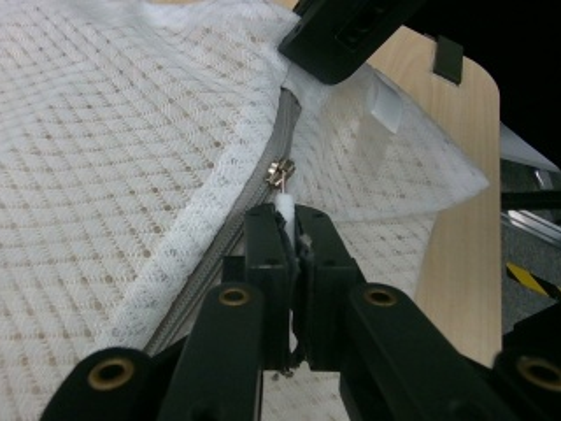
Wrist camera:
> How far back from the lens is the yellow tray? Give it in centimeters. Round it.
not in frame
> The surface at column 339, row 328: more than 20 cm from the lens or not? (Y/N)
N
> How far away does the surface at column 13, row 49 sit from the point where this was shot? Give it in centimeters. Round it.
16
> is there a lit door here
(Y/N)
N
